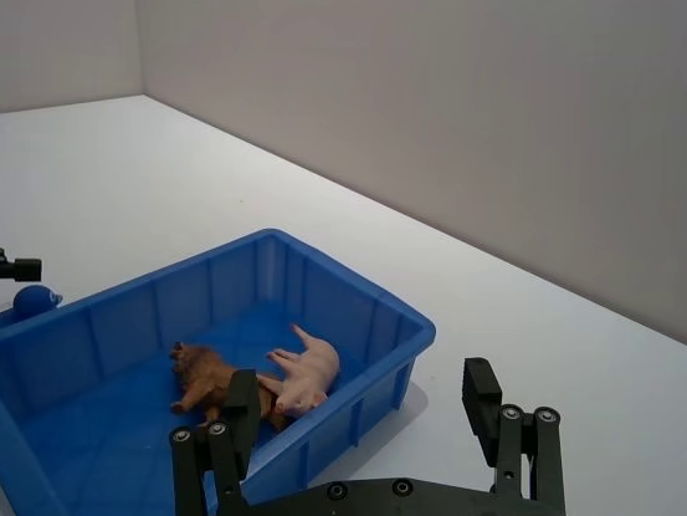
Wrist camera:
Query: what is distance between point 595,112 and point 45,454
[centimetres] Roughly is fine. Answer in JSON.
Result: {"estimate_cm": 52}
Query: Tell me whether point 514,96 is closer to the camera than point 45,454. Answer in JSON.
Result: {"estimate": false}
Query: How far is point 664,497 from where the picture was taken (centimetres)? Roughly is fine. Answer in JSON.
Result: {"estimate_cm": 33}
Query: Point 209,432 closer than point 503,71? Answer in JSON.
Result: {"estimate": true}
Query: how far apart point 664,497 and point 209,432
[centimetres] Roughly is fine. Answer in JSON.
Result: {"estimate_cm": 33}
